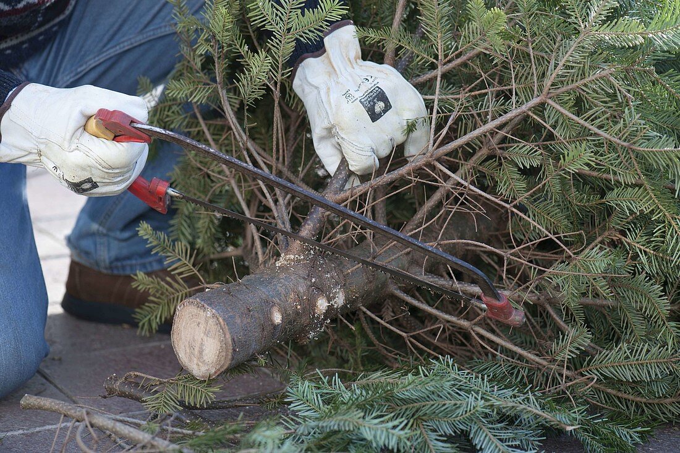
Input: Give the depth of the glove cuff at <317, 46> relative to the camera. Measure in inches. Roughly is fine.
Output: 48 in.
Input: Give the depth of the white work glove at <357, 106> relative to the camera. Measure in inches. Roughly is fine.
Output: 45 in.
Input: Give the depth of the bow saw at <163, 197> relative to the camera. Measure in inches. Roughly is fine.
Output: 44 in.
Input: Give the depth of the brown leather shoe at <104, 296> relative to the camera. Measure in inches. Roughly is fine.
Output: 63 in.
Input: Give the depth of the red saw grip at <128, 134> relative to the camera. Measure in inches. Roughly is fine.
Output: 42 in.
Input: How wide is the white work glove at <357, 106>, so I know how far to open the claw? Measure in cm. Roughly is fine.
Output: 14 cm.
